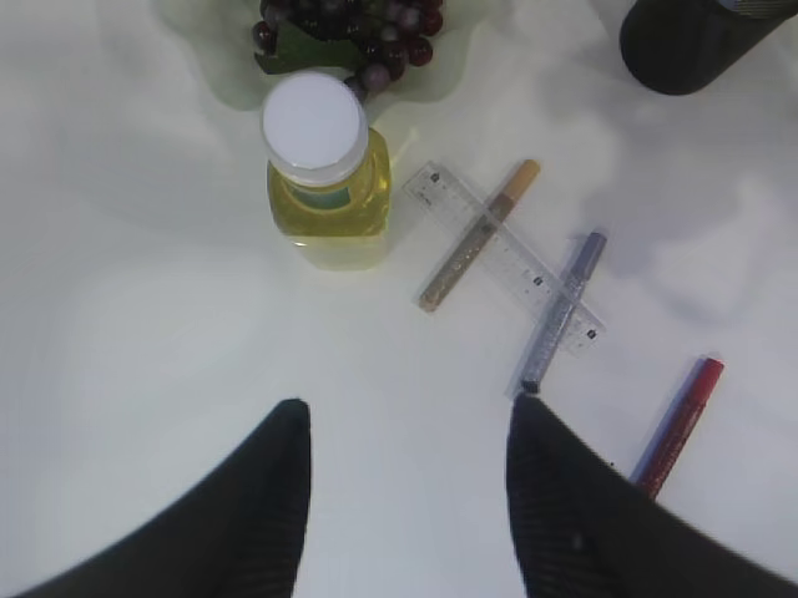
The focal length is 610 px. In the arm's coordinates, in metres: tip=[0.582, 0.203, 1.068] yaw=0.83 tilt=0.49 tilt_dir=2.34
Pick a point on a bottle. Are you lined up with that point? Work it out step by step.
Bottle: at (328, 161)
Spot straight below the gripper: (390, 377)
Gap right in the image ≈ -0.026 m
Gap up in the image ≈ 0.088 m
Image right, in the arm's axes = (cos(yaw), sin(yaw)) = (cos(0.83), sin(0.83)) = (0.675, 0.738)
Image up, in the arm's axes = (-sin(yaw), cos(yaw)) = (-0.738, 0.675)
Move = gap right × image right + gap up × image up = -0.026 × (0.675, 0.738) + 0.088 × (-0.738, 0.675) = (-0.082, 0.040) m
New position = tip + move = (0.582, 0.203) + (-0.082, 0.040) = (0.500, 0.243) m
Distance to move = √((-0.082)² + 0.040²) = 0.091 m
Lined up (within 0.02 m)? 0.091 ≥ 0.02, so no
